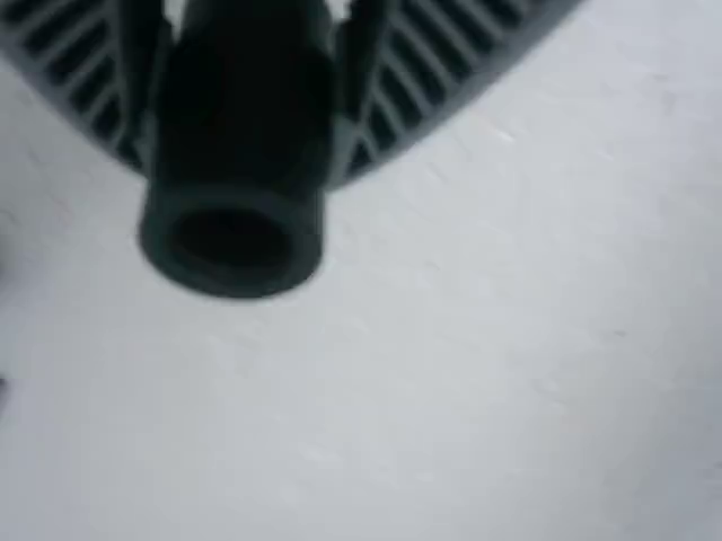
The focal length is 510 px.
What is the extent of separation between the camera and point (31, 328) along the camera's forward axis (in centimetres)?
24.4

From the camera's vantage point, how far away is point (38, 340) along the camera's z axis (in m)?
0.243

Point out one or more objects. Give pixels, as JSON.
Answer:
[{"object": "black sleeve", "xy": [235, 192]}]
